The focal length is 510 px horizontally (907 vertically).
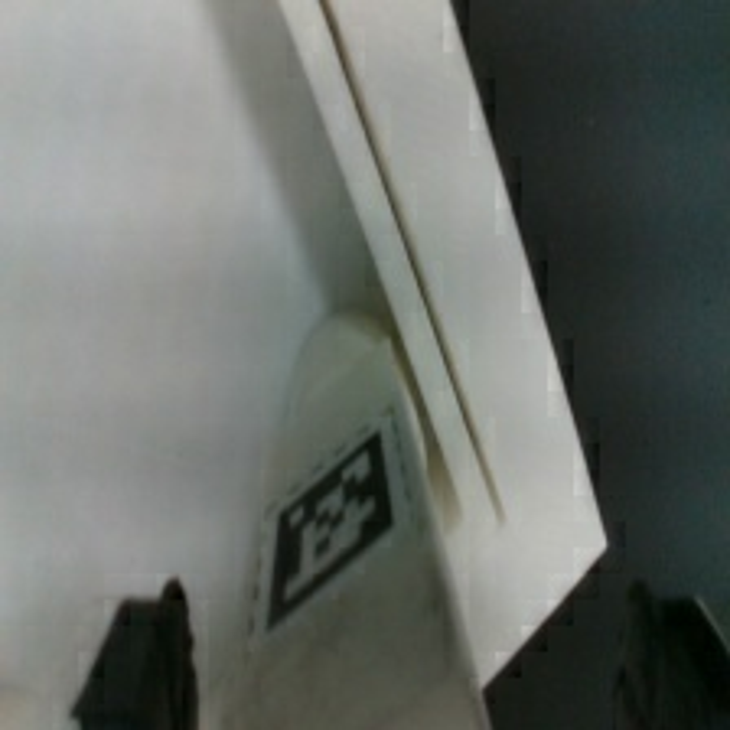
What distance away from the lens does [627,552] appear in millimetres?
164

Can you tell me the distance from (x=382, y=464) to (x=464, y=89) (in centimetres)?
5.1

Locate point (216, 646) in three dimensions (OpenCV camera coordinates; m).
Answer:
(-0.045, 0.048, 0.152)

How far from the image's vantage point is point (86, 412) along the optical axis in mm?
137

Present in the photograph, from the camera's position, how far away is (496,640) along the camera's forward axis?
131 mm

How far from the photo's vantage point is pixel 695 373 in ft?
0.515

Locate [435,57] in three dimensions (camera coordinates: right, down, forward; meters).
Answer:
(0.013, -0.035, 0.106)

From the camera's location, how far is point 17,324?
0.430 feet

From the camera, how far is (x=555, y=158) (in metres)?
0.141

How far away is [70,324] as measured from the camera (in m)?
0.132

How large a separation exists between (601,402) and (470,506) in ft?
0.184

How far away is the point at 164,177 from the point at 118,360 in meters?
0.030

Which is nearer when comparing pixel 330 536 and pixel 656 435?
pixel 330 536

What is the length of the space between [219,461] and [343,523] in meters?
0.073

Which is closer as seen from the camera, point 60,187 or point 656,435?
point 60,187

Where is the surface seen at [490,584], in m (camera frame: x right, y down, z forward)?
(0.030, 0.032, 0.128)

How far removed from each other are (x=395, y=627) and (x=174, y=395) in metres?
0.096

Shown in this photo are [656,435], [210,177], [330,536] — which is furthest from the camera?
[656,435]

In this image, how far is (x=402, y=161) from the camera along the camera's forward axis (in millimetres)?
109

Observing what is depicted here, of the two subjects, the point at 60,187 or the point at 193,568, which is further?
the point at 193,568

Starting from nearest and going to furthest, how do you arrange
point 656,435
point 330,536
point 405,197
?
point 330,536 < point 405,197 < point 656,435

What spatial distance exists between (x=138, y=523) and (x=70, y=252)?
0.145 ft

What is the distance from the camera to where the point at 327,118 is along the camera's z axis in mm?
106
